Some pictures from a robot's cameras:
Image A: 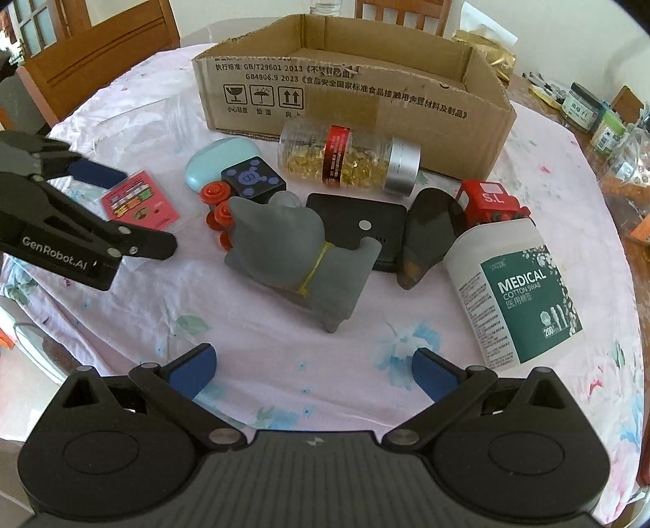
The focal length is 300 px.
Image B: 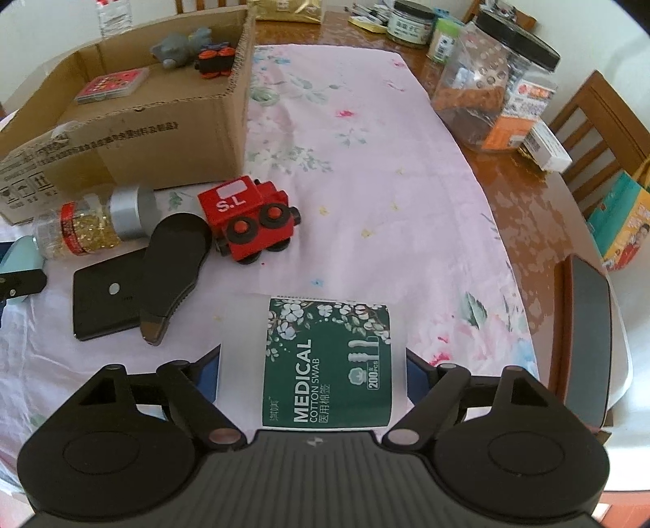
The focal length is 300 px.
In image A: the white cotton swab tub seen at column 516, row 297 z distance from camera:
5 inches
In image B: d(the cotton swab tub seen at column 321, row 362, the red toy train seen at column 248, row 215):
4 inches
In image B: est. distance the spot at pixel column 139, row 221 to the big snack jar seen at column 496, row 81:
13 inches
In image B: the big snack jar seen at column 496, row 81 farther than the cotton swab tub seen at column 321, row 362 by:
4 inches
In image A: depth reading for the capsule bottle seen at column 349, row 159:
7 inches
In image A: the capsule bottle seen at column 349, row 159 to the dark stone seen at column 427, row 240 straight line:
3 inches
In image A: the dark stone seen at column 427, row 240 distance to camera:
7 inches
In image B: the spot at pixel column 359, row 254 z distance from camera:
8 inches
